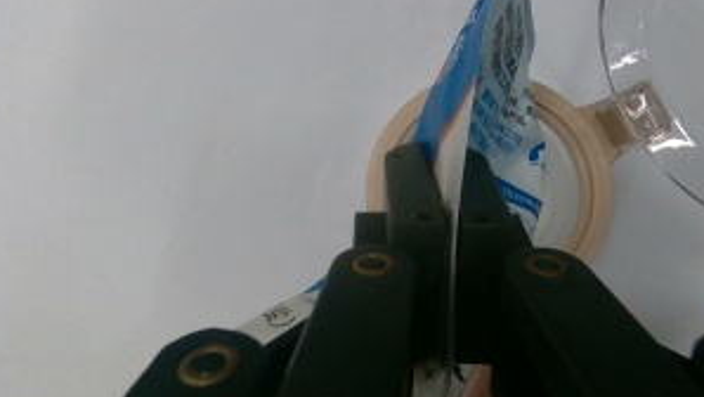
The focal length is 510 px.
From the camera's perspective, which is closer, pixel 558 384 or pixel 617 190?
pixel 558 384

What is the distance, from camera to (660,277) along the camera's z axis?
0.246m

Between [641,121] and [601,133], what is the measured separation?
0.065 feet

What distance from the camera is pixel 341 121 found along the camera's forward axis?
0.268 metres

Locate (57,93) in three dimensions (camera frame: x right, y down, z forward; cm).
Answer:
(-15.9, -5.7, 29.2)

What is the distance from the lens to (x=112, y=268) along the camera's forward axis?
0.941ft

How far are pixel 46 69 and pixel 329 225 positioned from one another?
17.8 centimetres

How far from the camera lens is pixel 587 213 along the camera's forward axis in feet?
0.529

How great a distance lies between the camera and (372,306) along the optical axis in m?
0.070

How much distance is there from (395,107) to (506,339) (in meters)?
0.197

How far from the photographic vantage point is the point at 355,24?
26.7cm

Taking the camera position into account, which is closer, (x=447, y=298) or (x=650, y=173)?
(x=447, y=298)

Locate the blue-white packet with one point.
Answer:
[497, 57]

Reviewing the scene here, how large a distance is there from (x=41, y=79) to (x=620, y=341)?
320mm

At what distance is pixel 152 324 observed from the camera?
28.3 cm

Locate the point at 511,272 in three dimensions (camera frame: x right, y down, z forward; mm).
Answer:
(24, 11, 75)

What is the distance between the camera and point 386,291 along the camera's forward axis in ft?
0.239

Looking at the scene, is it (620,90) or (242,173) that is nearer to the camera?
(620,90)
